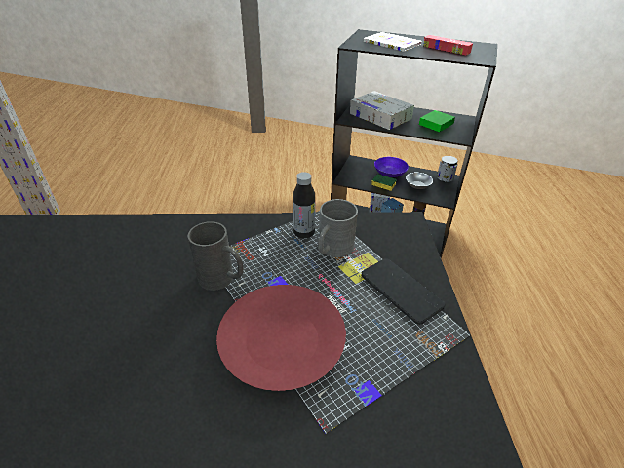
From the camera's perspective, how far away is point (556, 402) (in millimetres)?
1483

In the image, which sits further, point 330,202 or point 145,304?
point 330,202

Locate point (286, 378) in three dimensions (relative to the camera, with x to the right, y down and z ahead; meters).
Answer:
(-0.040, 0.222, 0.636)

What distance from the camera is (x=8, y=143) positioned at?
200.1 cm

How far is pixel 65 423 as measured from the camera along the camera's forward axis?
1.943 feet

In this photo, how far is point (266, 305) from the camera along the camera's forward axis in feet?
2.462

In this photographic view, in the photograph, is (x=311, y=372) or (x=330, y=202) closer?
(x=311, y=372)

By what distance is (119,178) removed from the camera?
2.588 meters

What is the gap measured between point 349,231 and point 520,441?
1.073 m

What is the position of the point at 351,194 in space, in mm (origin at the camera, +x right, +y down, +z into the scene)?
(236, -236, 2486)

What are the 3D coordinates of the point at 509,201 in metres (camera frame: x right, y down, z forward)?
(1.165, -0.193, 2.451)

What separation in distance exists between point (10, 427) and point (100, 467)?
0.157m

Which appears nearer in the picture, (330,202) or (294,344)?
(294,344)

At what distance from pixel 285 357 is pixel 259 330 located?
71 mm

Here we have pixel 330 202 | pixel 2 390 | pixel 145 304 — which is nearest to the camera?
pixel 2 390

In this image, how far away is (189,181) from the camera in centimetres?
257.2

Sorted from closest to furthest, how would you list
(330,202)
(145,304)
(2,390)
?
(2,390) → (145,304) → (330,202)

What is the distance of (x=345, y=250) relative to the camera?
85.8cm

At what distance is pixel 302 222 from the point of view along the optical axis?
88.5 centimetres

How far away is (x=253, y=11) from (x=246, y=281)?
7.615ft

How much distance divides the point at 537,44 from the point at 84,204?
9.105ft

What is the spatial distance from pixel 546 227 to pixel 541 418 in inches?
46.06

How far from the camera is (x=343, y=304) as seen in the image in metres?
0.767
